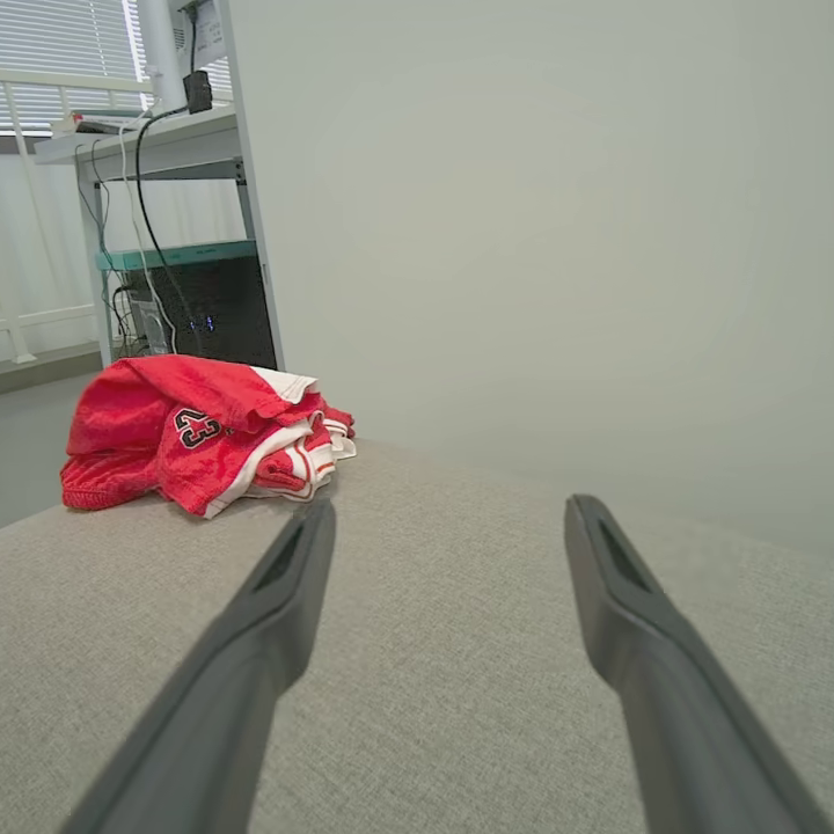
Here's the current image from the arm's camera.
By my estimate, the garment at (202, 430) is 45.0 cm from the camera.
Along its longest axis, the garment at (202, 430) measures 23.9 cm.
The garment at (202, 430) is roughly 12.9 cm across.
